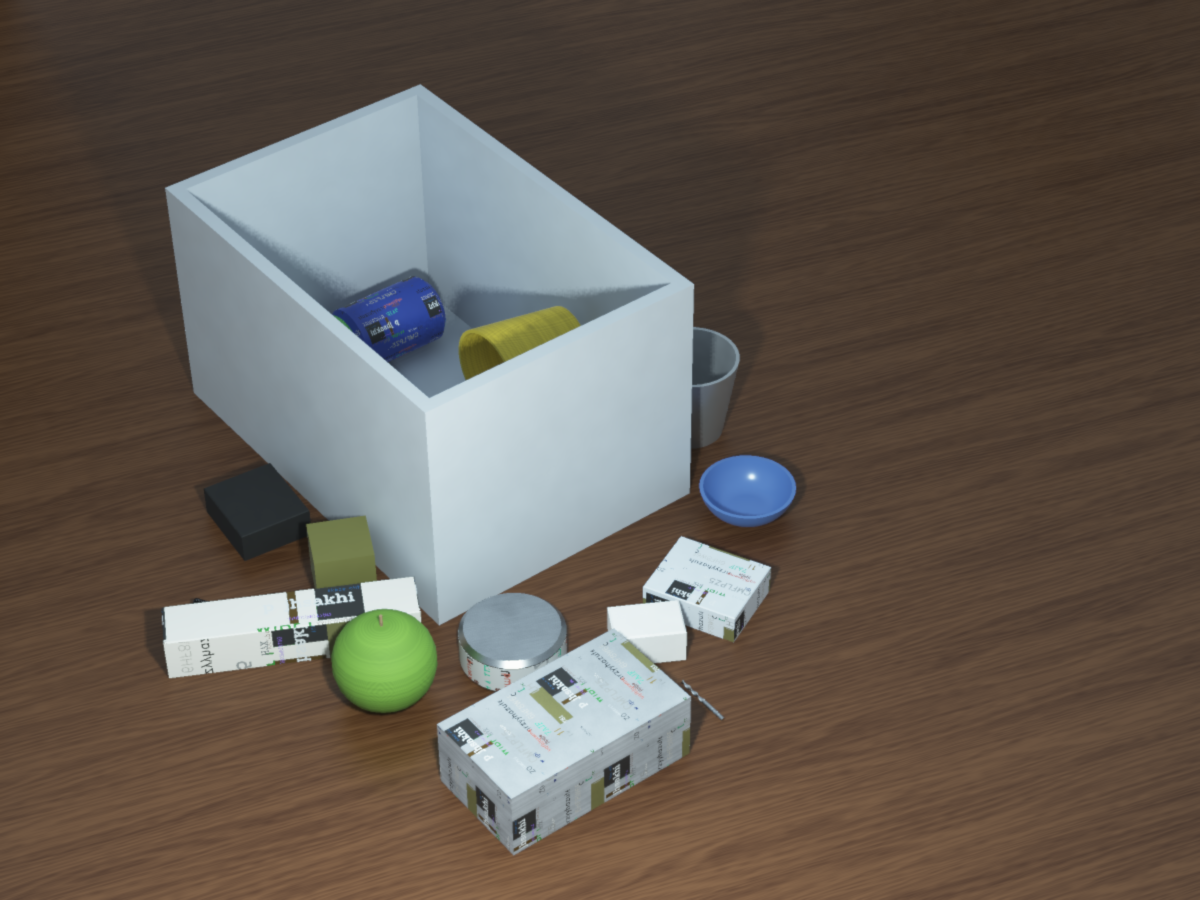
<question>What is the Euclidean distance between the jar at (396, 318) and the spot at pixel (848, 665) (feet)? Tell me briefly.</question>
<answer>They're about 1.8 feet apart.</answer>
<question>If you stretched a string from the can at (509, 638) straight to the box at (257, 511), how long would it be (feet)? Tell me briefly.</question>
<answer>About 0.9 feet apart.</answer>
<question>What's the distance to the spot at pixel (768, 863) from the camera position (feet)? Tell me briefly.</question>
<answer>Approximately 6.1 feet.</answer>
